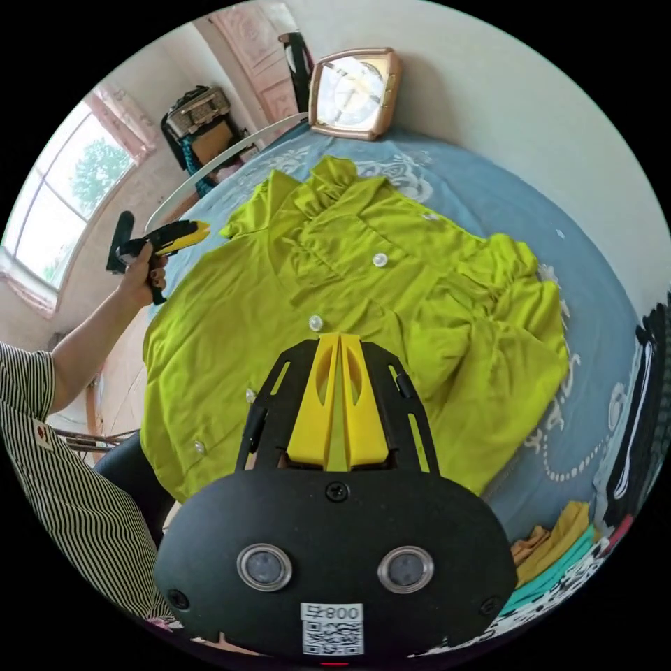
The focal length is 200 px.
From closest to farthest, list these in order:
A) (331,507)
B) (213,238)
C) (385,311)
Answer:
1. (331,507)
2. (385,311)
3. (213,238)

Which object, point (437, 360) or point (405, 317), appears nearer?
point (437, 360)

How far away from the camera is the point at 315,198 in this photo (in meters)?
0.317

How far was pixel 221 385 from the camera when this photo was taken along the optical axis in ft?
0.898

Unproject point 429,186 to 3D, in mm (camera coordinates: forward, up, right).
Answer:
(306, 323, 191)

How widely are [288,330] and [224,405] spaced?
0.155 meters

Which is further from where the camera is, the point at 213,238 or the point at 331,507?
the point at 213,238

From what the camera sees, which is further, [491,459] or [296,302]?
[296,302]

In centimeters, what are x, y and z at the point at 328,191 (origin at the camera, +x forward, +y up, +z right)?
(32.8, 30.3, -1.8)

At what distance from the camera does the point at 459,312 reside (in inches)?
8.57

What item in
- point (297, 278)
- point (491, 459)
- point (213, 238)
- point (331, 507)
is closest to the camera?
point (331, 507)

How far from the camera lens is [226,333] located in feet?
0.988

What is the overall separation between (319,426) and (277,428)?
1.6 cm

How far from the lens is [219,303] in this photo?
1.071 ft

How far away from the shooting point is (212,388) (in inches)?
10.83

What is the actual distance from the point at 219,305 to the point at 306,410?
0.343 metres

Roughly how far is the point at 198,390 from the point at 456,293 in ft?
1.408

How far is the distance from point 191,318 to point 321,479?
1.383 ft

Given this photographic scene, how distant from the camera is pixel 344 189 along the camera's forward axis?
328mm

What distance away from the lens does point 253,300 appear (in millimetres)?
309

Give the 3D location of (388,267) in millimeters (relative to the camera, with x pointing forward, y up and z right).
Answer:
(269, 109, 74)

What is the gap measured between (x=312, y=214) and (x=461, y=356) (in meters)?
0.340

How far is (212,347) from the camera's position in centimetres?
30.0
